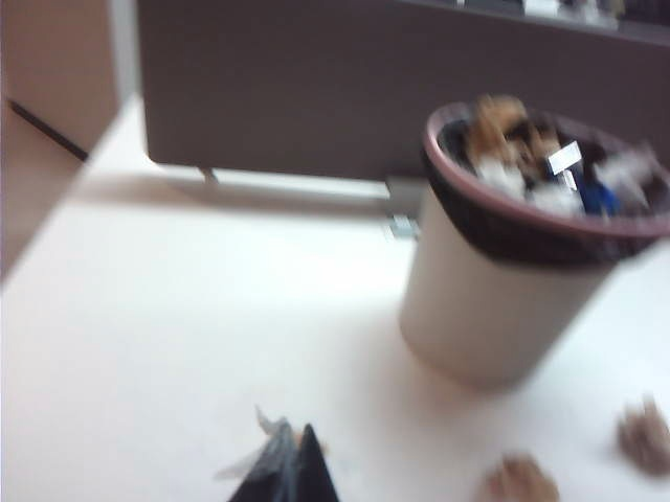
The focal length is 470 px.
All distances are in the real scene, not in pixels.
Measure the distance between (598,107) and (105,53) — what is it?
172.9 centimetres

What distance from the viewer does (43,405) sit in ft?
1.50

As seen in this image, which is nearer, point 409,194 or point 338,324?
point 338,324

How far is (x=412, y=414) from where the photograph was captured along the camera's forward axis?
1.685 ft

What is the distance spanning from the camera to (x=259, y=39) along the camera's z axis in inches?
27.33

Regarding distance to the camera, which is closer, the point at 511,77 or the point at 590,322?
the point at 590,322

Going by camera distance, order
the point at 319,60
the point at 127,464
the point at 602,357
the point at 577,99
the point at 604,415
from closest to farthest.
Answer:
the point at 127,464 → the point at 604,415 → the point at 602,357 → the point at 319,60 → the point at 577,99

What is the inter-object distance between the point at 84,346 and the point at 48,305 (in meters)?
0.08

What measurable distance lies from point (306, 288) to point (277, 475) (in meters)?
0.57

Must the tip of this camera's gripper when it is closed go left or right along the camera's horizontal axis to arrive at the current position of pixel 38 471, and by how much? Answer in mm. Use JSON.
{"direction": "left", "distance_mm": 254}

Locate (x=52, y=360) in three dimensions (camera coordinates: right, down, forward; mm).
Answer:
(-304, 113, 499)

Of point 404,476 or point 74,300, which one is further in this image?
point 74,300

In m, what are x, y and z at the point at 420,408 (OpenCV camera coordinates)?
(0.084, 0.171, 0.521)

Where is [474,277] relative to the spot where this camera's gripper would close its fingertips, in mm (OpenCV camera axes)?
(137, -13, 370)

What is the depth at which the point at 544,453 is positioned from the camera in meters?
0.50

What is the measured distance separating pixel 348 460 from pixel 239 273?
0.30 meters

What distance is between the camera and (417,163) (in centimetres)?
84.8

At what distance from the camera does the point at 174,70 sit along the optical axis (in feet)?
2.33

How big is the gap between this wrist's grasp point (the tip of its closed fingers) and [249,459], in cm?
39.3

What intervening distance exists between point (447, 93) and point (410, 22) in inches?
5.07

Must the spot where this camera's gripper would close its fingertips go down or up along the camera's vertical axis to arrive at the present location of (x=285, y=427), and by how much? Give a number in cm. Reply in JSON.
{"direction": "down", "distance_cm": 13.8}

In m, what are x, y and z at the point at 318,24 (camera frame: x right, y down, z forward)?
(-0.036, -0.329, 0.689)

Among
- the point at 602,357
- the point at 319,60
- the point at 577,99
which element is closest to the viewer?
the point at 602,357

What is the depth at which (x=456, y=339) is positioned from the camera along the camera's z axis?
52.1 centimetres

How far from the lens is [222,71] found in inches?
28.23

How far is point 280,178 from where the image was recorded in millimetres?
882

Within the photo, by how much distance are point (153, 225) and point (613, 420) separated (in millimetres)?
657
